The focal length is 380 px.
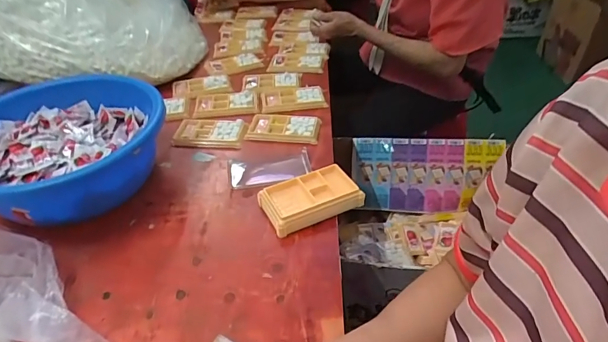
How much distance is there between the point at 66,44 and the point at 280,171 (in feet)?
1.742

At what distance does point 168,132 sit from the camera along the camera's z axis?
0.743m

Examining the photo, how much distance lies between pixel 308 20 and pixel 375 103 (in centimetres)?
31.3

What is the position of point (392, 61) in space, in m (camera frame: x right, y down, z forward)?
(0.212, -0.263, 0.944)

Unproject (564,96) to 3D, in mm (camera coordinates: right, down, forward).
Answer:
(155, -44, 238)

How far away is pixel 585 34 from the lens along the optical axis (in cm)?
213.7

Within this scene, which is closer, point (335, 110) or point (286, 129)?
point (286, 129)

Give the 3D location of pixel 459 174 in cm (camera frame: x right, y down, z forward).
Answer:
(35.2, 1.0, 89.1)

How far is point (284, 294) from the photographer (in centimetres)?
47.0

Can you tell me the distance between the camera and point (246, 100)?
820 millimetres

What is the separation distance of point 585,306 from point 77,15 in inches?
40.65

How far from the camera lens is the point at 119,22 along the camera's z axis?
870 millimetres

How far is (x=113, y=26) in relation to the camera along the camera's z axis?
88.1cm

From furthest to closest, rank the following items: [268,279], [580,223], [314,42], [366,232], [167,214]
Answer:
1. [314,42]
2. [366,232]
3. [167,214]
4. [268,279]
5. [580,223]

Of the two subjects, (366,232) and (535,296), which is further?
(366,232)

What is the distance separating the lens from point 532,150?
0.783 ft

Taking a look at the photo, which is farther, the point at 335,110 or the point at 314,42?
the point at 335,110

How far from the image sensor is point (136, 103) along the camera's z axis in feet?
2.233

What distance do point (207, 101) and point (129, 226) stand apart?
0.363 m

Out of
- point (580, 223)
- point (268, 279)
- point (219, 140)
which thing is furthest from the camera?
point (219, 140)

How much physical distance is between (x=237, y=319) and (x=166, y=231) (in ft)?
0.619

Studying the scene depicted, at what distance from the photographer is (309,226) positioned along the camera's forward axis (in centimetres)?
55.4

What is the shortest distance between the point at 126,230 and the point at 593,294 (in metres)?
0.547
